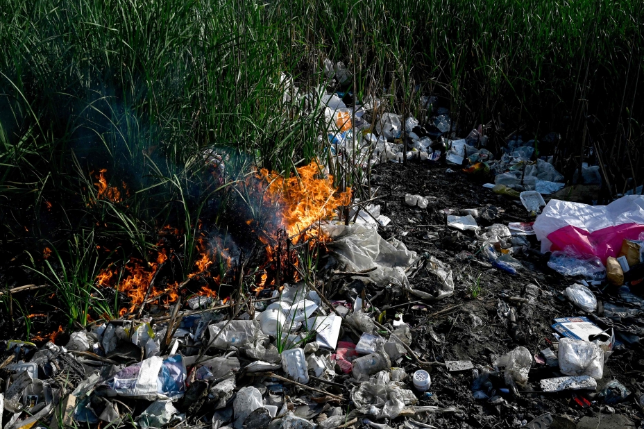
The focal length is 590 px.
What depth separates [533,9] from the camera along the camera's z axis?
16.3ft

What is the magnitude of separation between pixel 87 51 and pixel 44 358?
1396 mm

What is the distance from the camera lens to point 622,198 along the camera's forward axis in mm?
3458

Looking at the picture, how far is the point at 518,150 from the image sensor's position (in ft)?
15.1

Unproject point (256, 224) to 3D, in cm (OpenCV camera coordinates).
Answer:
(-32, 5, 291)

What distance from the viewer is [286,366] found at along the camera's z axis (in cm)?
232

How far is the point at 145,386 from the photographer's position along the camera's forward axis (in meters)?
2.16

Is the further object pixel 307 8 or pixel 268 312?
pixel 307 8

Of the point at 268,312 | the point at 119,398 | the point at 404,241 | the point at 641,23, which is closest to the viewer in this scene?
the point at 119,398

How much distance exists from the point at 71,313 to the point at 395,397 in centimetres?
136

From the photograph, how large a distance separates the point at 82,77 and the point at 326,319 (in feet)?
5.16

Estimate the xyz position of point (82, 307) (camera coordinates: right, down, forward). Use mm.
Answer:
(-1020, 398, 2548)

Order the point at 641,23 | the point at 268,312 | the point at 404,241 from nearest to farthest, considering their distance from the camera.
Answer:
the point at 268,312
the point at 404,241
the point at 641,23

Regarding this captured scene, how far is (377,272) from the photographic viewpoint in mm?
2924

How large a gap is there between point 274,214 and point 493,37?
305cm

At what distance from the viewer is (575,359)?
7.97ft

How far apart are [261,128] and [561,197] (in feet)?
6.95

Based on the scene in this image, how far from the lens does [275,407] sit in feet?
7.13

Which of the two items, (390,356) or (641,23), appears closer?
(390,356)

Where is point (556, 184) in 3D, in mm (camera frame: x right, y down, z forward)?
(1642, -212, 4138)

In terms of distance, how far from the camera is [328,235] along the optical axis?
3036 millimetres

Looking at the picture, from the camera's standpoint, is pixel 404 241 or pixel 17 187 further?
pixel 404 241

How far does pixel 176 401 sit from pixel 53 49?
1728 millimetres
